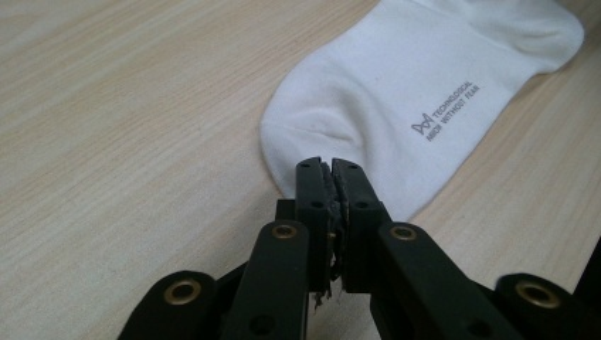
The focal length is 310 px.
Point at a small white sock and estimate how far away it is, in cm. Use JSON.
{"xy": [389, 102], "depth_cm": 13.9}
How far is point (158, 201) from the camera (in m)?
0.110
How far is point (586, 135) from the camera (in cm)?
14.4
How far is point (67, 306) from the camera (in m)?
0.094
